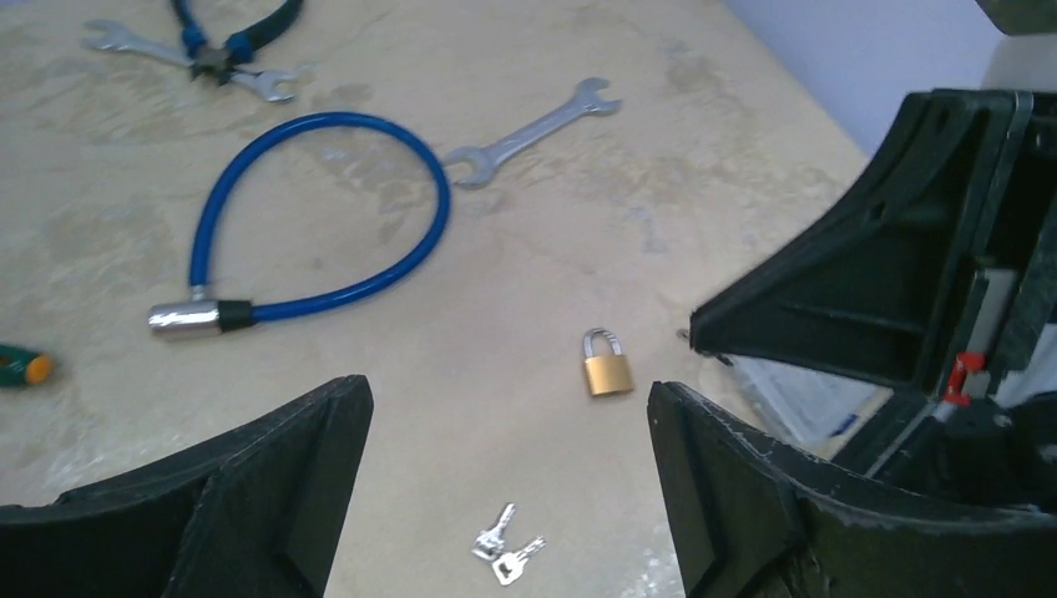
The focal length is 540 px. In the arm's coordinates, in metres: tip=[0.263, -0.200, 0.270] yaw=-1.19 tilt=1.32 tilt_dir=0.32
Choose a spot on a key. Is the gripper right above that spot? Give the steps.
Key: pixel (490, 542)
Spot straight below the gripper: (436, 502)
Gap right in the picture ≈ 0.038 m
Gap up in the picture ≈ -0.025 m
Picture right, in the arm's axes = (cos(yaw), sin(yaw)) = (cos(-1.19), sin(-1.19)) = (0.372, -0.928)
Picture up, in the arm's axes = (-sin(yaw), cos(yaw)) = (0.928, 0.372)
Move = gap right * picture right + gap up * picture up = 0.038 * (0.372, -0.928) + (-0.025) * (0.928, 0.372) = (-0.009, -0.045) m
New position = tip + move = (0.263, -0.200) + (-0.009, -0.045) = (0.254, -0.245) m
Length of the move = sqrt((-0.009)^2 + (-0.045)^2) = 0.046 m
Lined up (within 0.02 m)? 0.046 >= 0.02, so no
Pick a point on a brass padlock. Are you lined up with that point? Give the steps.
Brass padlock: pixel (607, 368)
Spot straight below the gripper: (436, 502)
Gap right in the picture ≈ 0.128 m
Gap up in the picture ≈ 0.107 m
Picture right, in the arm's axes = (cos(yaw), sin(yaw)) = (cos(-1.19), sin(-1.19)) = (0.372, -0.928)
Picture up, in the arm's axes = (-sin(yaw), cos(yaw)) = (0.928, 0.372)
Move = gap right * picture right + gap up * picture up = 0.128 * (0.372, -0.928) + 0.107 * (0.928, 0.372) = (0.147, -0.079) m
New position = tip + move = (0.263, -0.200) + (0.147, -0.079) = (0.410, -0.279) m
Length of the move = sqrt(0.147^2 + (-0.079)^2) = 0.167 m
Lined up (within 0.02 m)? 0.167 >= 0.02, so no
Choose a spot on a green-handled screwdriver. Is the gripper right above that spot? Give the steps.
Green-handled screwdriver: pixel (28, 366)
Spot straight below the gripper: (436, 502)
Gap right in the picture ≈ -0.254 m
Gap up in the picture ≈ 0.065 m
Picture right, in the arm's axes = (cos(yaw), sin(yaw)) = (cos(-1.19), sin(-1.19)) = (0.372, -0.928)
Picture up, in the arm's axes = (-sin(yaw), cos(yaw)) = (0.928, 0.372)
Move = gap right * picture right + gap up * picture up = -0.254 * (0.372, -0.928) + 0.065 * (0.928, 0.372) = (-0.034, 0.260) m
New position = tip + move = (0.263, -0.200) + (-0.034, 0.260) = (0.229, 0.060) m
Length of the move = sqrt((-0.034)^2 + 0.260^2) = 0.262 m
Lined up (within 0.02 m)? 0.262 >= 0.02, so no
